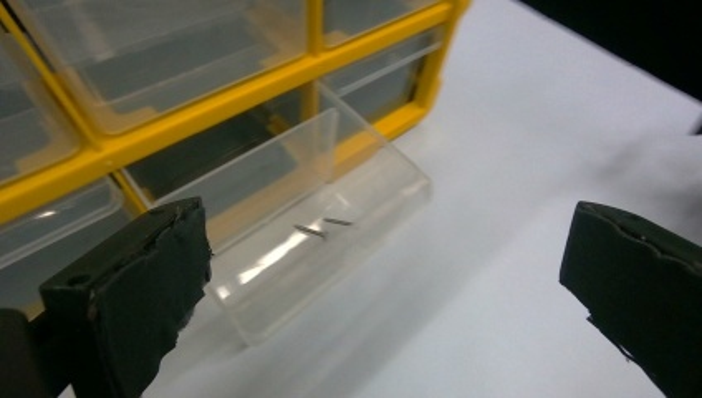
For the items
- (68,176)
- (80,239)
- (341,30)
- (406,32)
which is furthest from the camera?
(406,32)

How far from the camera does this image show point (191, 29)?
0.154 metres

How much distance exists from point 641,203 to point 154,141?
0.398 m

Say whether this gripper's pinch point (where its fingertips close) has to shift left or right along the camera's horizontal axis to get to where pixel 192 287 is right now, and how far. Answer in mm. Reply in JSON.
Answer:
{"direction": "left", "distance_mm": 45}

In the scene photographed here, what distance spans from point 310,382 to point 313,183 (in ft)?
0.453

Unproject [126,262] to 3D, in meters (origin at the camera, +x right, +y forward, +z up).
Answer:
(-0.038, 0.061, -0.011)

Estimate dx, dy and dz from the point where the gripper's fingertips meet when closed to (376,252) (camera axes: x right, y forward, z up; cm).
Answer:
(1.0, 16.1, -3.3)

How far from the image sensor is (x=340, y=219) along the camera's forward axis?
0.287 metres

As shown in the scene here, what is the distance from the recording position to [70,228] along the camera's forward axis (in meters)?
0.163

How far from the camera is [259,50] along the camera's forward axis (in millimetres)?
184

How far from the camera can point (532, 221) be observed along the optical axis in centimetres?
30.7

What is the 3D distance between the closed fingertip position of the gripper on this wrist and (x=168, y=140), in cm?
12.2

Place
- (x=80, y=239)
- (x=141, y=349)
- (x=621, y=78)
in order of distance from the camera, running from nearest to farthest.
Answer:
(x=141, y=349)
(x=80, y=239)
(x=621, y=78)

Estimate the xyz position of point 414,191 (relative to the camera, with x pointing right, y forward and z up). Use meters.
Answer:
(0.032, 0.182, 0.004)

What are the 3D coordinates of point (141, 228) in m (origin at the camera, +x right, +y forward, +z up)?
(-0.042, 0.071, -0.006)

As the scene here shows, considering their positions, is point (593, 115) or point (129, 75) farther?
point (593, 115)

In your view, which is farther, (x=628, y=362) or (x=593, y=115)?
(x=593, y=115)

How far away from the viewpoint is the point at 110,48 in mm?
139

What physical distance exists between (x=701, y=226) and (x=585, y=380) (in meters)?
0.203

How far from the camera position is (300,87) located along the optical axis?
0.227 m

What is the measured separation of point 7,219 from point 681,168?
522 mm

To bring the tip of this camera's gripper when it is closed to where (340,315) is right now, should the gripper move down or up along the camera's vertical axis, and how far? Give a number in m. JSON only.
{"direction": "down", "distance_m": 0.072}

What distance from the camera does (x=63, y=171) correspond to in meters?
0.152

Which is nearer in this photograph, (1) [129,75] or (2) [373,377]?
(1) [129,75]

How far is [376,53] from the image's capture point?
23.9 cm

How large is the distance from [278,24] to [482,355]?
23.8cm

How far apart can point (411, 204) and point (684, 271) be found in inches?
4.97
